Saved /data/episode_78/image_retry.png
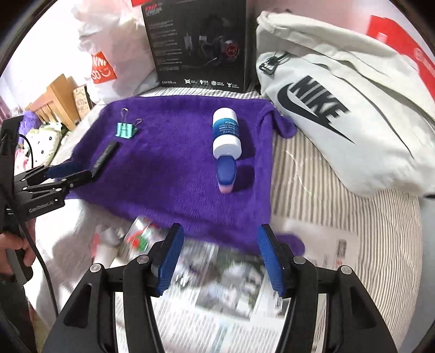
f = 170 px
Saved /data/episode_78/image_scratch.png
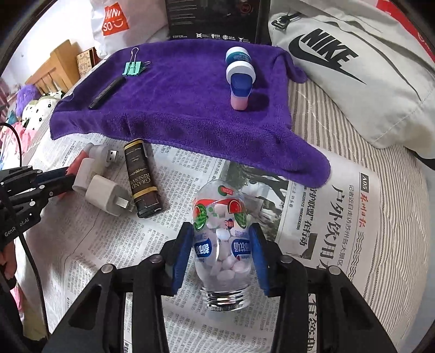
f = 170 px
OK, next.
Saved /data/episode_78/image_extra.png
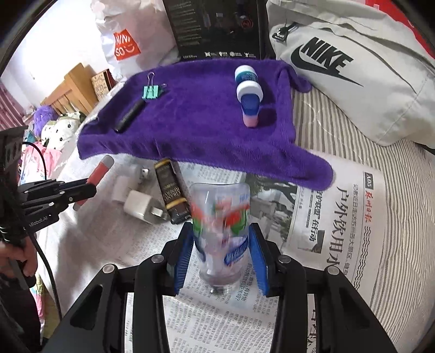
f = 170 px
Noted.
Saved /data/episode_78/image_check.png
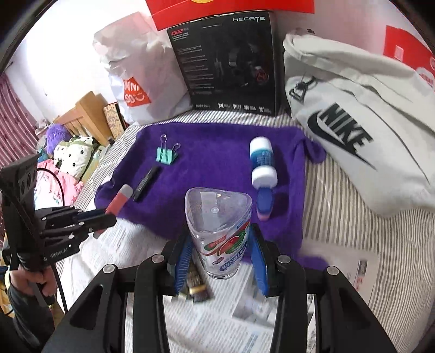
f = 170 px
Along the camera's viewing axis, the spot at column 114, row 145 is 16.5 inches out.
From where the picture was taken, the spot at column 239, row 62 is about 10.0 inches away.
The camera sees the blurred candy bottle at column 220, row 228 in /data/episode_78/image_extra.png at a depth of 3.8 inches.
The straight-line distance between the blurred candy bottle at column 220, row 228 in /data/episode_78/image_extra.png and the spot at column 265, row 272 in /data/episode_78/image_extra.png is 1.5 inches.
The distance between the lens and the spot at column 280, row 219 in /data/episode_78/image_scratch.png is 5.0 inches.
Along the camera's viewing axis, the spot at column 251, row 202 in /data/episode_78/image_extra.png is 6.3 inches out.
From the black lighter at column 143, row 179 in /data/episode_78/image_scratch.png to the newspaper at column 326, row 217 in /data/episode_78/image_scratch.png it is 6.4 inches.
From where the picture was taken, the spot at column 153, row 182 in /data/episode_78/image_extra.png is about 7.4 inches away.
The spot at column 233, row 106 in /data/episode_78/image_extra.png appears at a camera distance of 8.7 inches.
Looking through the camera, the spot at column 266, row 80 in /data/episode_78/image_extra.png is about 9.2 inches away.
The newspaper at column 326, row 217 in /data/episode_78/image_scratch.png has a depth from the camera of 4.9 inches.
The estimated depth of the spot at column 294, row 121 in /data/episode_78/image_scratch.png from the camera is 6.8 inches.
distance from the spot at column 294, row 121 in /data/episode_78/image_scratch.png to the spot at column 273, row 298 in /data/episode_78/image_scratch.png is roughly 7.2 inches
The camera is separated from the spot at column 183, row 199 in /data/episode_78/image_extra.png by 6.4 inches.
